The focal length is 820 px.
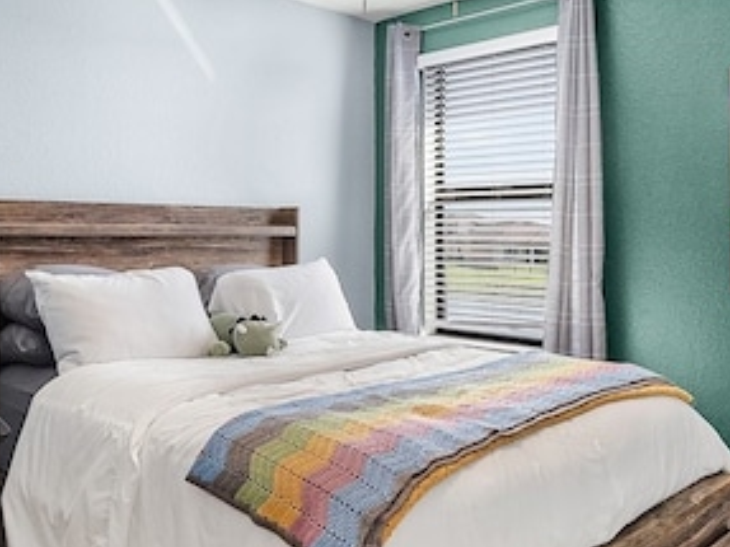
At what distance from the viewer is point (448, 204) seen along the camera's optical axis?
4805 mm

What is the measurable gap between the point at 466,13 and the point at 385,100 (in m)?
0.75

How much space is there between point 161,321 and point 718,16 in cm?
271

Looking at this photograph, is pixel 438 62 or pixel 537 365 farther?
pixel 438 62

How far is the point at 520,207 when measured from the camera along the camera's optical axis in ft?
14.6

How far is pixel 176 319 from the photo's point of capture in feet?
10.2

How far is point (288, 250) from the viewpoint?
14.7 ft

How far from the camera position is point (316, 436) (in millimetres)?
1949

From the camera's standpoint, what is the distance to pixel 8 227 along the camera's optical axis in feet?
10.9

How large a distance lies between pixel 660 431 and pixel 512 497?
30.6 inches

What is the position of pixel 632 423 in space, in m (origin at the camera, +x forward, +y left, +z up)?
(2.39, -0.75, -0.42)

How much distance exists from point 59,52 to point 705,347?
10.4 ft

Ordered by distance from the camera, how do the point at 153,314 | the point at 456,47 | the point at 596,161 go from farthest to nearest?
the point at 456,47, the point at 596,161, the point at 153,314

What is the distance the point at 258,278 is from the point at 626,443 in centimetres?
179

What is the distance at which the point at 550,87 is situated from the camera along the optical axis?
4255mm

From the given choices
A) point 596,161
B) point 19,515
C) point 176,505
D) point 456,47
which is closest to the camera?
point 176,505

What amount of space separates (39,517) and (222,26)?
2.67 meters

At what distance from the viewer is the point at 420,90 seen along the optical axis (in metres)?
4.82

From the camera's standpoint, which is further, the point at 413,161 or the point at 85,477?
the point at 413,161

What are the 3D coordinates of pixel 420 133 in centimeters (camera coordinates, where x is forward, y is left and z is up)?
(484, -33, 83)

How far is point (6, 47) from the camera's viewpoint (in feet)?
11.1

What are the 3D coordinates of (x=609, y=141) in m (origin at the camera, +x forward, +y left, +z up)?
(4.00, -1.18, 0.65)

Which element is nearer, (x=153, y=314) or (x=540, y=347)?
(x=153, y=314)
